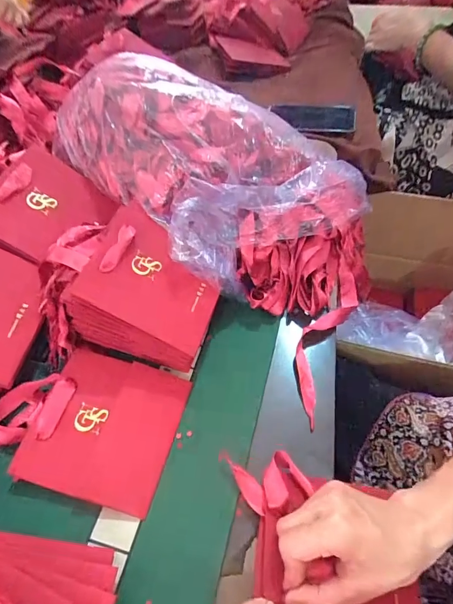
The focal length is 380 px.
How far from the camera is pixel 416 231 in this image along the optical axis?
2.639 ft

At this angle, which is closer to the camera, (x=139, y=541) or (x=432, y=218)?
(x=139, y=541)

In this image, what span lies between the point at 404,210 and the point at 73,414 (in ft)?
2.290

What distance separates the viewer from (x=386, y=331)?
2.224 ft

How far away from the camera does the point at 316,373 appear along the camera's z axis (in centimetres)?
51.0

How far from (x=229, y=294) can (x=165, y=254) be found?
3.47 inches

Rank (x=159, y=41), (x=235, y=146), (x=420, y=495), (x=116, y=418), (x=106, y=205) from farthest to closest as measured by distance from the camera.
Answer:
(x=159, y=41) > (x=106, y=205) > (x=235, y=146) > (x=116, y=418) > (x=420, y=495)

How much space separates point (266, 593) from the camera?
308mm

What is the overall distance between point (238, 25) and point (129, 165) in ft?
2.648

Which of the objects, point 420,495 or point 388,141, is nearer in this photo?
point 420,495

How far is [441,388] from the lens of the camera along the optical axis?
54.3 centimetres

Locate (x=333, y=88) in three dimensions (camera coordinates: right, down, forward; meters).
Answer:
(0.290, -0.583, 1.043)

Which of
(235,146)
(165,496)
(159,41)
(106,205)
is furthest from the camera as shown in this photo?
(159,41)

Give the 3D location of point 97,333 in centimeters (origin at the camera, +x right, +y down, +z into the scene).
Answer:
(-14.7, 3.6, 43.8)

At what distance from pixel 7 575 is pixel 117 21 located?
1.223 m

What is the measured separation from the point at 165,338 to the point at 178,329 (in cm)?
1.7

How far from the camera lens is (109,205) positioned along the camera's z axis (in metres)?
0.547

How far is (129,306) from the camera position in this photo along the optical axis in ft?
1.354

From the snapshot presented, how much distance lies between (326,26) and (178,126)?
71.4cm

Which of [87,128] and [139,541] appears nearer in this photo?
[139,541]

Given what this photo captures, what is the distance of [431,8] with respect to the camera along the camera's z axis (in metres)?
0.957

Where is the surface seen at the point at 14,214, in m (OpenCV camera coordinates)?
(-0.252, -0.104, 0.455)

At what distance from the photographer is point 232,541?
352 millimetres
